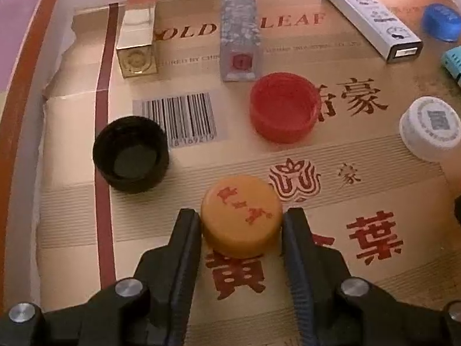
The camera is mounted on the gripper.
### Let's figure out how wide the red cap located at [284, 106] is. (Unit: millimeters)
30 mm

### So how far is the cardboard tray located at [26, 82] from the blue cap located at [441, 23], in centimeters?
24.2 cm

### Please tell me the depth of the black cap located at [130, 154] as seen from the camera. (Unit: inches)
5.5 in

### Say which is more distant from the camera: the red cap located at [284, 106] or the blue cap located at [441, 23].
The blue cap

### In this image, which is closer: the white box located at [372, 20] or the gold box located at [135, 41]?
The gold box

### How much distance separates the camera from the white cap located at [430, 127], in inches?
5.7 in

